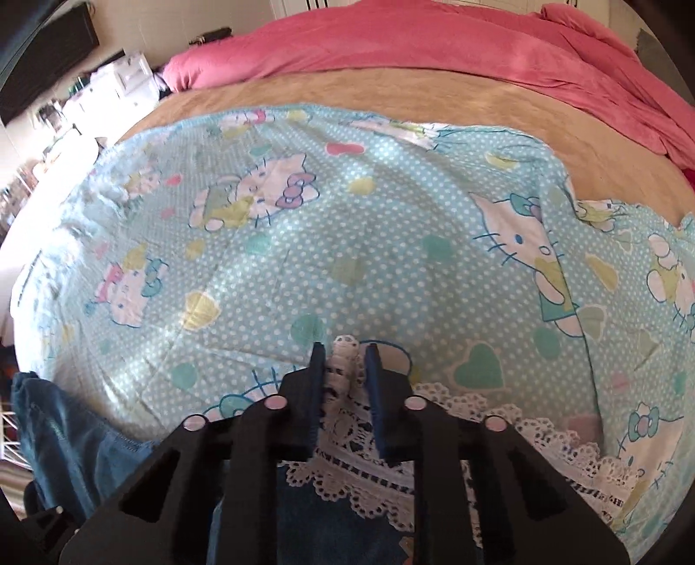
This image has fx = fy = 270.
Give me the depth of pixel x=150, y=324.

Roughly 6.4 in.

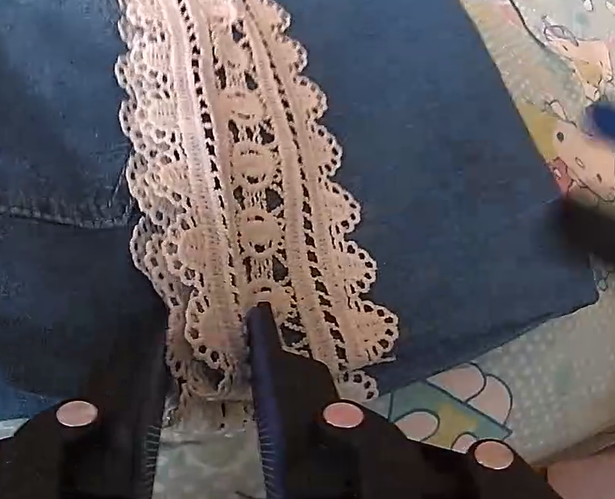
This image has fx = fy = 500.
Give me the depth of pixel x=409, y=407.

Roughly 6.4 in.

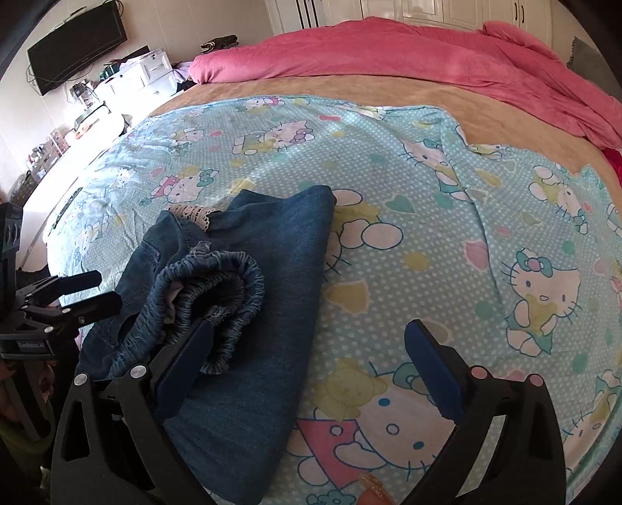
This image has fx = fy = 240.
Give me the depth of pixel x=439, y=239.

Roughly 7.1 in.

